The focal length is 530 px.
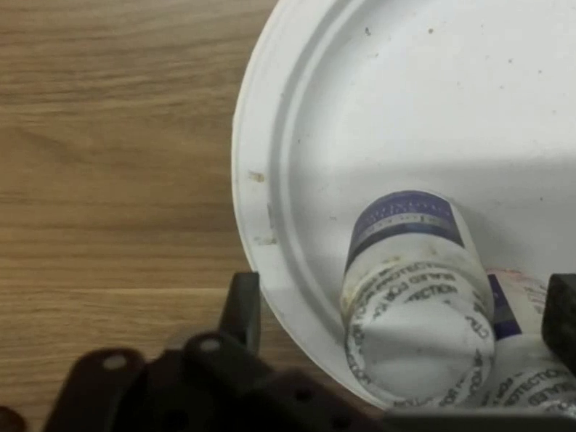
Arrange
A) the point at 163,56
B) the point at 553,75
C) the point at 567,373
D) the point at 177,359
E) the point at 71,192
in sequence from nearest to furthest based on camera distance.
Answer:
the point at 177,359 < the point at 567,373 < the point at 553,75 < the point at 163,56 < the point at 71,192

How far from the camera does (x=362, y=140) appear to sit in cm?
20.7

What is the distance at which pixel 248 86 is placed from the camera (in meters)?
0.193

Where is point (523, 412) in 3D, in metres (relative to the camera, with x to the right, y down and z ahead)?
(0.044, 0.036, 0.097)

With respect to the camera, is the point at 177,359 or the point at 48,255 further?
the point at 48,255

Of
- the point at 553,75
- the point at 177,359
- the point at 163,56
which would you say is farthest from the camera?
the point at 163,56

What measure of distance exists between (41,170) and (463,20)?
0.606 ft

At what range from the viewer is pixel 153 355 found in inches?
10.24

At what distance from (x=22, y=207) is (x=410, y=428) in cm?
21.5

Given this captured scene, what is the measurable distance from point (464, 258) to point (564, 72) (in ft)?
0.283

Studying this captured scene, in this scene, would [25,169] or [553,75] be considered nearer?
[553,75]

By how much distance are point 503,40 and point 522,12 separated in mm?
11

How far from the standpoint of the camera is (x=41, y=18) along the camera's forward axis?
217mm

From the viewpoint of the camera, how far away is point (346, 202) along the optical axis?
8.48 inches

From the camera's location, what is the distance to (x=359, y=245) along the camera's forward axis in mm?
173

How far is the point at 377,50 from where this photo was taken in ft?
0.641

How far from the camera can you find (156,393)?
11.0 cm

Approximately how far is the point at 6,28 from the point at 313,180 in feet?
0.459

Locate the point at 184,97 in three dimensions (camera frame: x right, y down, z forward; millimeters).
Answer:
(-41, -48, 216)

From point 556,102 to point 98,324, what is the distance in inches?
8.74

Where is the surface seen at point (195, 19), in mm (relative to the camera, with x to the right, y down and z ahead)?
(-35, -76, 206)

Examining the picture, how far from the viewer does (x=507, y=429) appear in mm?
91

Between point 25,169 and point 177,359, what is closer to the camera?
point 177,359
